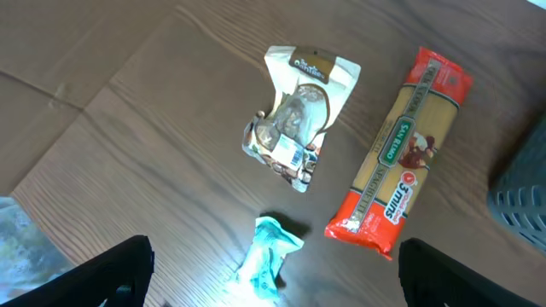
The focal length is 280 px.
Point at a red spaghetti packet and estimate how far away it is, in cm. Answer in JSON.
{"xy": [368, 221], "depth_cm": 38.1}
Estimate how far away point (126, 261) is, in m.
0.08
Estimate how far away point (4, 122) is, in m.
0.43
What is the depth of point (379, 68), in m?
0.46
